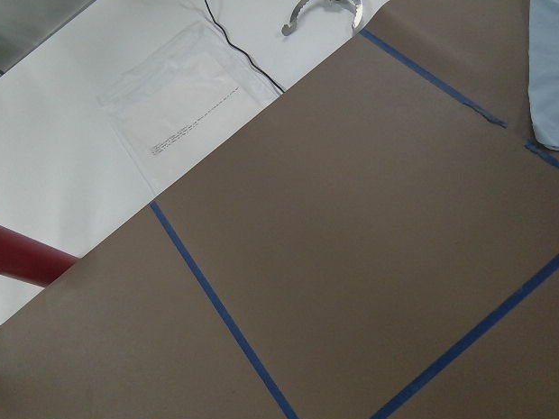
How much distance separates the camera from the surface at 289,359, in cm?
~46.9 cm
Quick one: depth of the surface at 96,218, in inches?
~30.2 in
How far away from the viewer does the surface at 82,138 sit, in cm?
~85.4 cm
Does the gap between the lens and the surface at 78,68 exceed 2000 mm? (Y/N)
N
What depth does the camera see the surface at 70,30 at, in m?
~1.010 m
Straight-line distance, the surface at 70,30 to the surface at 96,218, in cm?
~53.9 cm
